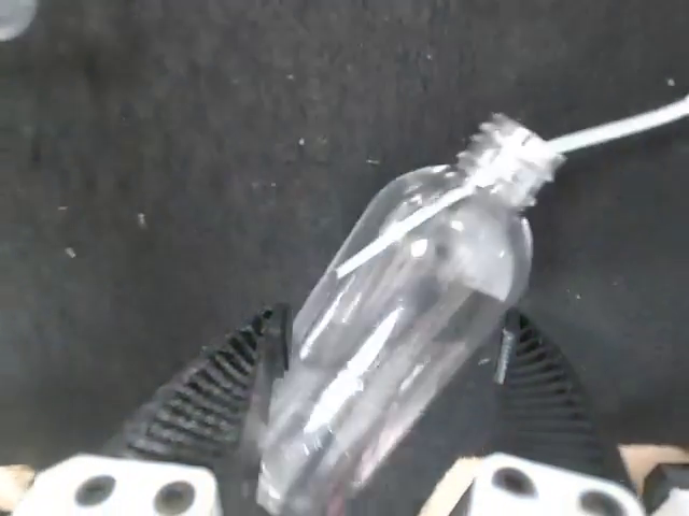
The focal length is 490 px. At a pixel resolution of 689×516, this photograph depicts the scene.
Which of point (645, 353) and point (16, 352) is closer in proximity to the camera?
point (645, 353)

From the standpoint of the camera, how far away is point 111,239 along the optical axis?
0.490 ft

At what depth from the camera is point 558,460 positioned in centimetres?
8.0

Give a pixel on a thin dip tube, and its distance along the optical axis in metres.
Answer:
(614, 124), 0.115 metres

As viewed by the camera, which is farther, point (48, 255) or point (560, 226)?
point (48, 255)

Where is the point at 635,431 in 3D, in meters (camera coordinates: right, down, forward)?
(0.088, 0.053, 0.145)

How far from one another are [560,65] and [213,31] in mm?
83

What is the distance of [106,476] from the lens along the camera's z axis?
0.247ft

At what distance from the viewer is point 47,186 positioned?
0.479 feet

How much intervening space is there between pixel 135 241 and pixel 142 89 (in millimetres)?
45

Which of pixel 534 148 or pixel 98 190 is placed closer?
pixel 534 148

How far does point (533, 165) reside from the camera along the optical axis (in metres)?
0.12

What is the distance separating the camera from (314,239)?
0.454ft

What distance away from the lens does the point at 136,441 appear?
0.09 metres

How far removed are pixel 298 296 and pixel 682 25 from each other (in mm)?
114

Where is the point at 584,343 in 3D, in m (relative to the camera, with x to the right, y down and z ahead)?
(0.069, 0.025, 0.137)

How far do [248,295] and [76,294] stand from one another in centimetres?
5.8

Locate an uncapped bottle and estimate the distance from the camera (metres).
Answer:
(431,258), 0.121 metres

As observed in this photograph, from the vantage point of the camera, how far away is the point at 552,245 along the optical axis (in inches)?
5.05
